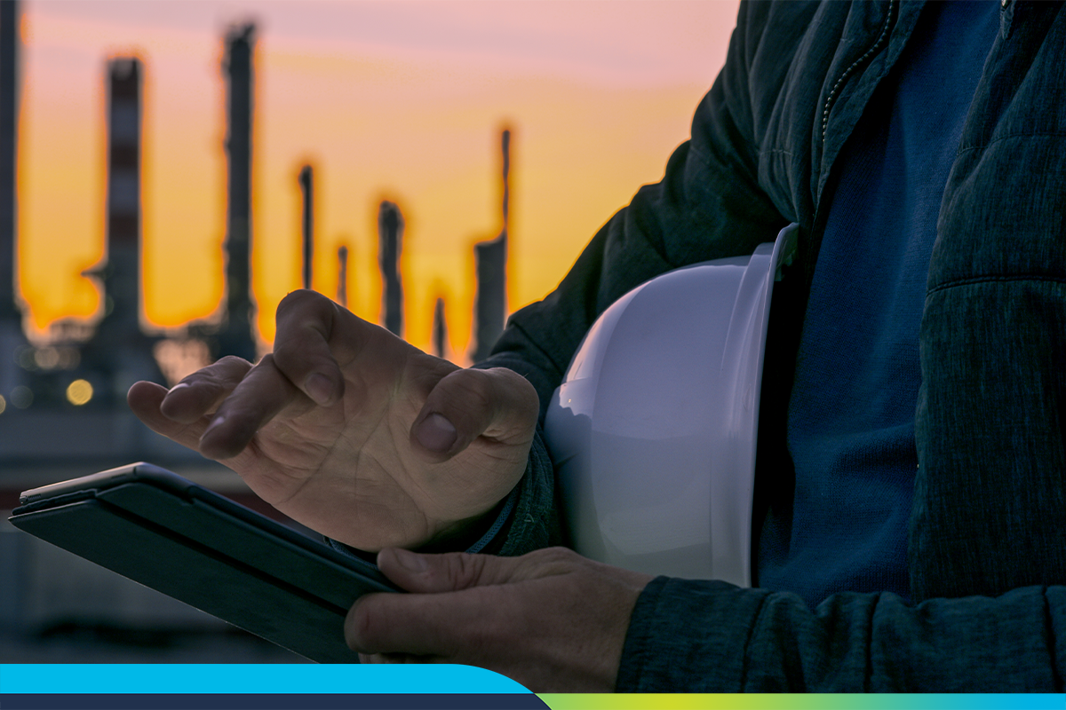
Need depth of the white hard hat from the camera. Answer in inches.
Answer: 38.0 inches.
